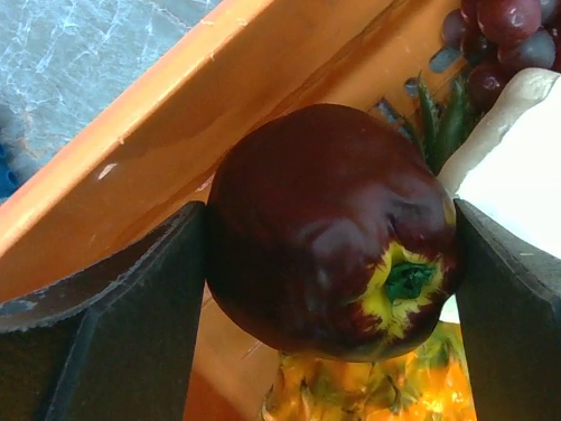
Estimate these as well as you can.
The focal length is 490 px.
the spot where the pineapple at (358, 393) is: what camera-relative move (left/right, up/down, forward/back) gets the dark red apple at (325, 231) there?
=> right: 0.9 centimetres, then down: 5.8 centimetres, then forward: 4.3 centimetres
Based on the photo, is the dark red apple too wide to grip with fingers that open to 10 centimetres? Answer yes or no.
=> no
